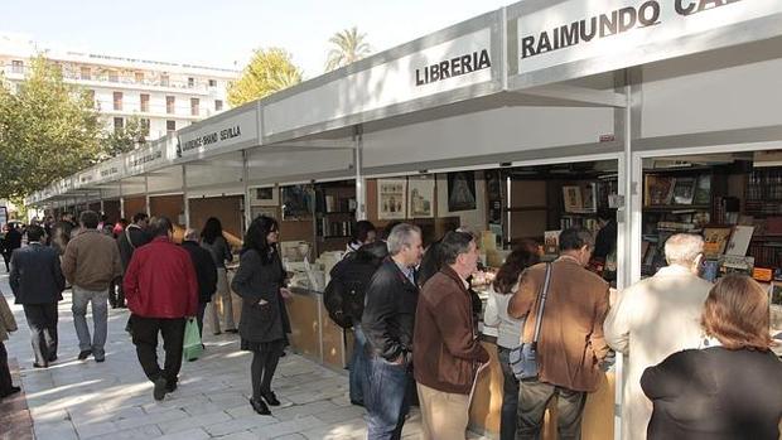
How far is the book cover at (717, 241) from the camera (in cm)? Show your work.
Endpoints: (717, 226), (717, 259)
Physical span: about 23.8 cm
Apparent span = 259 - 226 = 33 px
Focal length: about 600 px
Depth = focal length * physical span / apparent span = 600 * 23.8 / 33 = 432.7 cm
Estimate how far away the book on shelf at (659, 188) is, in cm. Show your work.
Endpoints: (643, 189), (673, 189)
Physical span: about 25.6 cm
Apparent span = 673 - 643 = 30 px
Depth = focal length * physical span / apparent span = 600 * 25.6 / 30 = 512.0 cm
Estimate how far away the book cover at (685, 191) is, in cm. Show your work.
Endpoints: (684, 177), (684, 204)
Physical span: about 23.9 cm
Apparent span = 204 - 177 = 27 px
Depth = focal length * physical span / apparent span = 600 * 23.9 / 27 = 531.1 cm
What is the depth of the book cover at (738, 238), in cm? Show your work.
Endpoints: (745, 225), (734, 255)
Physical span: about 23.5 cm
Apparent span = sqrt((745 - 734)^2 + (255 - 225)^2) = 32 px
Depth = focal length * physical span / apparent span = 600 * 23.5 / 32 = 440.6 cm
